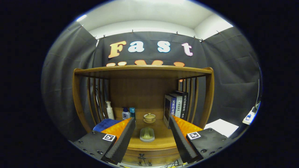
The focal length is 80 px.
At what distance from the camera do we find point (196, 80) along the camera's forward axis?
308 mm

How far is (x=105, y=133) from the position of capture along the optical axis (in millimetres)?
71

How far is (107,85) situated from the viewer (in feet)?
1.598

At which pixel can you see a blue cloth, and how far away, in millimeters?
[104,124], 308 millimeters

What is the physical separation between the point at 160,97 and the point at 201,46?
125.9cm

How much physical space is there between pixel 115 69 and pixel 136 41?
91.4cm

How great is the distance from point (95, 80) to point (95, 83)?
3.0 cm

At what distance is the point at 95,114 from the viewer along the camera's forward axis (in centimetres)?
31.6

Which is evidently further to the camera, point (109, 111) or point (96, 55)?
point (96, 55)

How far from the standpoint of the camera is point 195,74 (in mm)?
254

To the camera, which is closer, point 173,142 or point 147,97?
point 173,142

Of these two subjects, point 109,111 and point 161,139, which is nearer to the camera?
point 161,139

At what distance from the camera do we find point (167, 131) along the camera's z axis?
14.60 inches

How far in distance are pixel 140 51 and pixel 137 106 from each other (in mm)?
752

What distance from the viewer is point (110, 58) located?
2.761 ft

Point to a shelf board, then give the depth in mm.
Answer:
(142, 70), 215 mm

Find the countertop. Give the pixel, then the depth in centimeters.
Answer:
(161, 136), 32.2 centimeters

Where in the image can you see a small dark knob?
(141, 155)

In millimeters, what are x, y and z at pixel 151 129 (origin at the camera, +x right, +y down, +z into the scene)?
(-3, 265, 353)

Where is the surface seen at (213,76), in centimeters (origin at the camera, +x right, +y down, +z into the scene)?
(21.9, -4.2, 20.6)

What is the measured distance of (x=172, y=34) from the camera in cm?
87.9

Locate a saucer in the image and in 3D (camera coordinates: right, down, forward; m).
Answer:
(149, 122), at (-0.015, 0.268, 0.465)
